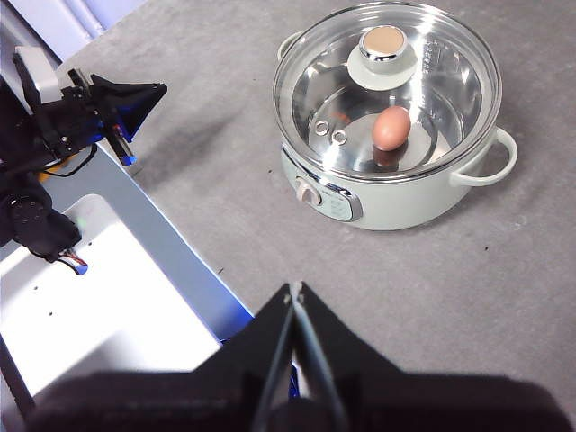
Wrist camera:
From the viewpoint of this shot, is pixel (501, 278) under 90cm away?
Yes
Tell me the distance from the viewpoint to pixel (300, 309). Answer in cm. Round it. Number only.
11
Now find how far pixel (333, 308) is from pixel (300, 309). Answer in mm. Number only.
389
